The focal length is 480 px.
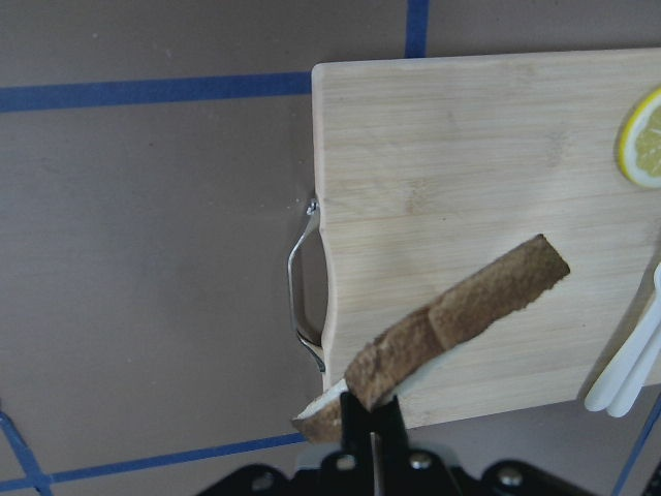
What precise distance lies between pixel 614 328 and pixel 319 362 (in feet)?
0.649

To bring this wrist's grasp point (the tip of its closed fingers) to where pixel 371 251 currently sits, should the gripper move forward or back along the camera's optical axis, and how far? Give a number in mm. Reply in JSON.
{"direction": "forward", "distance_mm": 91}

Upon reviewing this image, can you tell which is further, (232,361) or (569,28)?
(232,361)

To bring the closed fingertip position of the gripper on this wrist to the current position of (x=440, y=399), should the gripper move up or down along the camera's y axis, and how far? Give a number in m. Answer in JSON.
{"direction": "down", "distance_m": 0.043}

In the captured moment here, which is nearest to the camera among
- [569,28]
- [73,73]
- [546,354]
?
[73,73]

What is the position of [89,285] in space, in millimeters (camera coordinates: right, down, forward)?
(-125, 19, 246)

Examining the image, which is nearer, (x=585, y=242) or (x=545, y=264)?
(x=545, y=264)

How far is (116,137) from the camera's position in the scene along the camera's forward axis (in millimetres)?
213

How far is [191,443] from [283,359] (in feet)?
0.296

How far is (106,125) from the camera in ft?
0.689

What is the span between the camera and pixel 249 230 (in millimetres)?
248

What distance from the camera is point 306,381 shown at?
30.8 centimetres

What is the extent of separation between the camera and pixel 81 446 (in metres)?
0.300

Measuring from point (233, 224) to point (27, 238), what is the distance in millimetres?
97

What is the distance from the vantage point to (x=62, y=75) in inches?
7.75

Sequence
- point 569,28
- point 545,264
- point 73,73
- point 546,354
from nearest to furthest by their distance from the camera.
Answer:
1. point 545,264
2. point 73,73
3. point 569,28
4. point 546,354

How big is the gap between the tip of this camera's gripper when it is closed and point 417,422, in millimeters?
184

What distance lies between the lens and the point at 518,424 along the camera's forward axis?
371mm

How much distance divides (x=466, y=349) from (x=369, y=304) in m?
0.079

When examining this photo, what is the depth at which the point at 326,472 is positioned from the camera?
109 millimetres

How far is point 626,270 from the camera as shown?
29.4 cm

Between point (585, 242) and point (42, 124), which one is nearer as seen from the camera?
point (42, 124)

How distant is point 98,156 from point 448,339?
0.171m

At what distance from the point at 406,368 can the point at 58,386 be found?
0.223 m

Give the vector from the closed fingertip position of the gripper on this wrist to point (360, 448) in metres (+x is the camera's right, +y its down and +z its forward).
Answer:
(-0.005, -0.007, -0.039)

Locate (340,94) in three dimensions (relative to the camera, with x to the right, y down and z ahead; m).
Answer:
(0.003, -0.067, 0.210)

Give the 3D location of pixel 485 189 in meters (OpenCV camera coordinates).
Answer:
(0.078, -0.030, 0.246)
